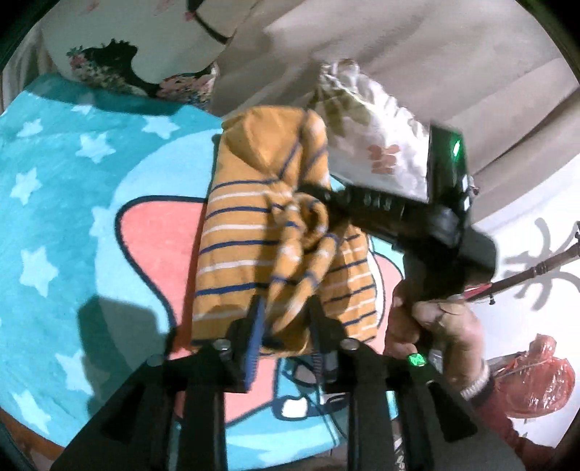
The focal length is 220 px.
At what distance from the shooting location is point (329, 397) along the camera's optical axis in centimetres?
26.2

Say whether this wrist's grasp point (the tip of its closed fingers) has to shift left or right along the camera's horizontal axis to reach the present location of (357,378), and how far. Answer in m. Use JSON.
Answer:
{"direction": "right", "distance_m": 0.022}

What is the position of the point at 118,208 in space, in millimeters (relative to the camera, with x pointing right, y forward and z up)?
(-189, 194, 39)

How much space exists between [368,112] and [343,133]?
6.2 cm

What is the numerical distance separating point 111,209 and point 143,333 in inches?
5.43

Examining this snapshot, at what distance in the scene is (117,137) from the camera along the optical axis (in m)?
0.209

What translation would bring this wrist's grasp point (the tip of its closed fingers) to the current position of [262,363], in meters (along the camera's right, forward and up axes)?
(-0.029, 0.102, -0.107)

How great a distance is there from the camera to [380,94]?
277mm

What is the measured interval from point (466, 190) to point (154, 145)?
1.113 feet

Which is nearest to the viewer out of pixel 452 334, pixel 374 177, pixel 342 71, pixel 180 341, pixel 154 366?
pixel 154 366

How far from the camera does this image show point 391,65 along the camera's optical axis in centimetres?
23.8

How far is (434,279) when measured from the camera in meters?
0.114

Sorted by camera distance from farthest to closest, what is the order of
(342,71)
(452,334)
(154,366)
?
(342,71)
(452,334)
(154,366)

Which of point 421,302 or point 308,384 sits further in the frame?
point 308,384

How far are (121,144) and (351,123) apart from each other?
1.132 ft

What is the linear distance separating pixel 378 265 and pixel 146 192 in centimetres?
43.0

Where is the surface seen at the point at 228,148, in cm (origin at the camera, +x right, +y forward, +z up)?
(-6.4, 22.4, 10.4)

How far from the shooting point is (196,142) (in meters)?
0.283

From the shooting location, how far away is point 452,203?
0.110 meters

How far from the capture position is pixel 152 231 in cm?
21.3

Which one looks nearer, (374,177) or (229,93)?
(229,93)

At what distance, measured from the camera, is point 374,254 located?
17.34 inches

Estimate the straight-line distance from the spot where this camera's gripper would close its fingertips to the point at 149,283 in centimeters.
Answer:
15.4

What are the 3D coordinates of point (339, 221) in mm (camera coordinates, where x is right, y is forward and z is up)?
(40, 164, 16)

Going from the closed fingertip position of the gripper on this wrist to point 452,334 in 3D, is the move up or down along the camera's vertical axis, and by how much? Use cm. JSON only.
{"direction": "down", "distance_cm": 2.2}

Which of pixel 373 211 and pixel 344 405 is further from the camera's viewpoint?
pixel 344 405
